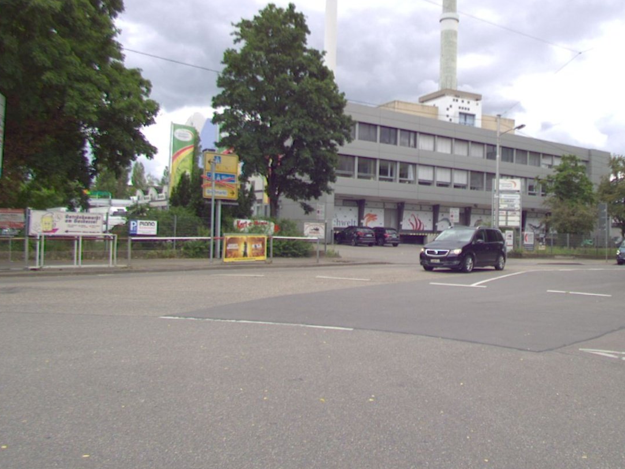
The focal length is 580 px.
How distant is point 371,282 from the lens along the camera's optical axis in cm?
1482

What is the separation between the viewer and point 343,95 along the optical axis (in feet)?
91.8

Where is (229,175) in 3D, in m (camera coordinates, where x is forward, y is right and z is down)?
(23.77, -3.24, -2.32)

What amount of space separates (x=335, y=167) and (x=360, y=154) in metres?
26.2

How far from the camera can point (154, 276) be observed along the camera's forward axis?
640 inches

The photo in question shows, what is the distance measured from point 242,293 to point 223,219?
12632 mm

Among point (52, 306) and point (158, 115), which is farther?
point (158, 115)

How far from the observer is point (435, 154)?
187 ft

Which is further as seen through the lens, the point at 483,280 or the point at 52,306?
the point at 483,280

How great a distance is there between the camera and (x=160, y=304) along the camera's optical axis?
33.9 feet

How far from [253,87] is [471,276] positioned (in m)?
13.4

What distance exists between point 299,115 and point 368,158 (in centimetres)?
2825

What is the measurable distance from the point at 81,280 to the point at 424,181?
45469mm

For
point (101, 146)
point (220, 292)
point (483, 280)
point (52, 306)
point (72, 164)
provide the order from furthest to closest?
point (101, 146) > point (72, 164) > point (483, 280) > point (220, 292) > point (52, 306)

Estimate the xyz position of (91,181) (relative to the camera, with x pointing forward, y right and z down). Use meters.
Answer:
(23.94, -8.56, -2.05)

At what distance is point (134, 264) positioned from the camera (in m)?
20.0

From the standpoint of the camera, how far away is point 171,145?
38.1 m

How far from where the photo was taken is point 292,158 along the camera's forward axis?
86.6 feet

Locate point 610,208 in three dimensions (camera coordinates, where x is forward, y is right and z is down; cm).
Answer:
(5144, 2829, -231)

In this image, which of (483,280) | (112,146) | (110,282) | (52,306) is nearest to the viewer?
(52,306)

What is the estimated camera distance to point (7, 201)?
2240 centimetres

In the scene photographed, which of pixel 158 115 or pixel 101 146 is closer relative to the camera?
pixel 158 115

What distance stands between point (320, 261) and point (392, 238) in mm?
25933
